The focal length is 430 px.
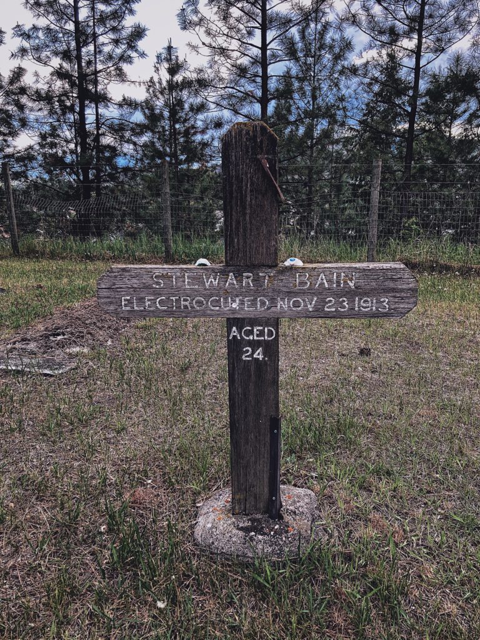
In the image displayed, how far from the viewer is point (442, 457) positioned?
2.51 m

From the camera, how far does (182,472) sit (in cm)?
239

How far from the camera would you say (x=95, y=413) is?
2.98m

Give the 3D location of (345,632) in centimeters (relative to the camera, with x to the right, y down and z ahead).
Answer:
(37, 110, 152)

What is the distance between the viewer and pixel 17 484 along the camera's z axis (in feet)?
7.48

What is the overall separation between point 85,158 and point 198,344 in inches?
361

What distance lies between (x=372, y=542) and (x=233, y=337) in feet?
3.53

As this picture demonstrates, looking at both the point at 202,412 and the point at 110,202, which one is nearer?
the point at 202,412

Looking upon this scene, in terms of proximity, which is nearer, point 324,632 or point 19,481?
point 324,632

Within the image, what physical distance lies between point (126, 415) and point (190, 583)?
1439 millimetres

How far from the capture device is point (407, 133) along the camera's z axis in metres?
11.4

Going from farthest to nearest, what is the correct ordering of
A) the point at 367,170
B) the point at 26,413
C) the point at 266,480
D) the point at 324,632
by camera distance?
the point at 367,170, the point at 26,413, the point at 266,480, the point at 324,632

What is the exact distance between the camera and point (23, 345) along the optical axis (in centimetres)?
404

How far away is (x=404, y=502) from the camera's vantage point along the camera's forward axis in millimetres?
2143

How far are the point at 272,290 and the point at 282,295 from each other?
5 cm

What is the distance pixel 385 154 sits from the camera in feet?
38.6

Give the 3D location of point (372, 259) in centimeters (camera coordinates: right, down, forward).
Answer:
(226, -103, 739)

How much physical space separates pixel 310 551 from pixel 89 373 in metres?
2.47

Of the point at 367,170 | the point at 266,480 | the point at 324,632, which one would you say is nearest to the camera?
the point at 324,632

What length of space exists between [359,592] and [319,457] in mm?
891

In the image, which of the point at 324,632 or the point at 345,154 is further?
the point at 345,154

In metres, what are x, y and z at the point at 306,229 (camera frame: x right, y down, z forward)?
(1.52, -2.07, 9.91)

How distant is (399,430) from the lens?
2793 mm
